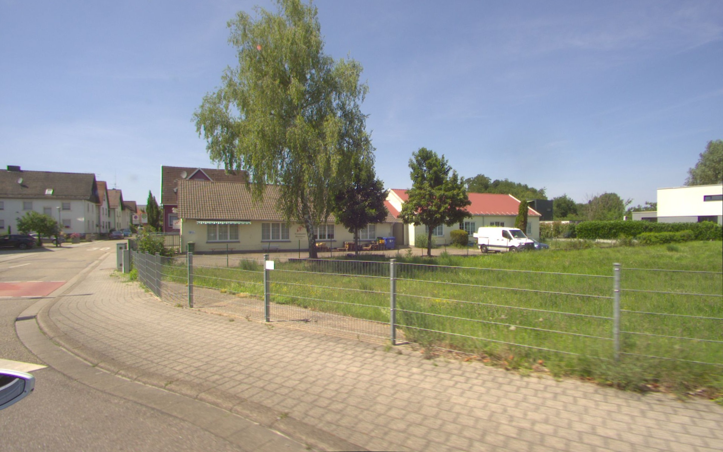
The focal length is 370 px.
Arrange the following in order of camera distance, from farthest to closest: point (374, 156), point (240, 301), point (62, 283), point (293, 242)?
point (293, 242) > point (374, 156) > point (62, 283) > point (240, 301)

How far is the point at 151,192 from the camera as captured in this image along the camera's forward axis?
50643 mm

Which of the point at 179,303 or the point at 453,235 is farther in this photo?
the point at 453,235

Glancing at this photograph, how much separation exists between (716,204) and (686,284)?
44730mm

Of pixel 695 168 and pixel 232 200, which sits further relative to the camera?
pixel 695 168

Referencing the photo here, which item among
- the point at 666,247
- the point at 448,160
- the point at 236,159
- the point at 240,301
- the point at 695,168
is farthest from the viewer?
the point at 695,168

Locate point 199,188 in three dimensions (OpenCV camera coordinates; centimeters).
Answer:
(-1537, -402, 3483)

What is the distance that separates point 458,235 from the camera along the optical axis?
41690 mm

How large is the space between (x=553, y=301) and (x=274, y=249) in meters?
27.3

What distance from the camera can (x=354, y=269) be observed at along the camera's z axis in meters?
19.1

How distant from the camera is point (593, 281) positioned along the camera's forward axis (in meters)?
16.0

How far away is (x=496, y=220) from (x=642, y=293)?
35.4m

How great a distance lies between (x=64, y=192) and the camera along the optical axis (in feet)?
201

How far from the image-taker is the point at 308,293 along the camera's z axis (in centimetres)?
960

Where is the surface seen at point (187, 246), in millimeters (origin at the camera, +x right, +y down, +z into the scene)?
(-14667, 1067, 31113)

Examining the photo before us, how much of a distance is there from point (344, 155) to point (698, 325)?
45.7ft

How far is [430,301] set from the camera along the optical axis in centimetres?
991

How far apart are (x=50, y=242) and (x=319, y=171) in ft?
151

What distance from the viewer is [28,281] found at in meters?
13.4

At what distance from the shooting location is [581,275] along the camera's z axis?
17413mm

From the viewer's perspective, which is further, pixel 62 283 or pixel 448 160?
pixel 448 160

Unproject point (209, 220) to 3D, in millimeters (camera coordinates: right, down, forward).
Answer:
(-12930, -1026, 31329)

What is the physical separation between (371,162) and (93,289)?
11794mm
